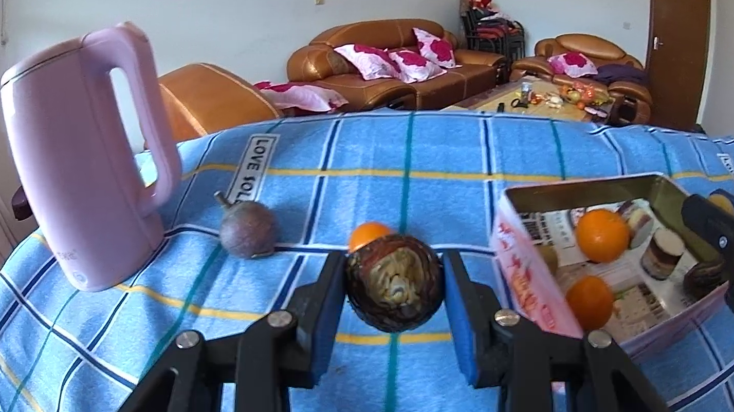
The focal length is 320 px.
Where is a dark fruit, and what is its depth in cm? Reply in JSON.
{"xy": [395, 283], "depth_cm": 10.2}
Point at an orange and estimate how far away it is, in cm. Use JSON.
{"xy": [603, 232], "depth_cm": 19.7}
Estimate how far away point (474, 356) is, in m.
0.068
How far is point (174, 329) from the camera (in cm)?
16.3
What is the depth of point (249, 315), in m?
0.179
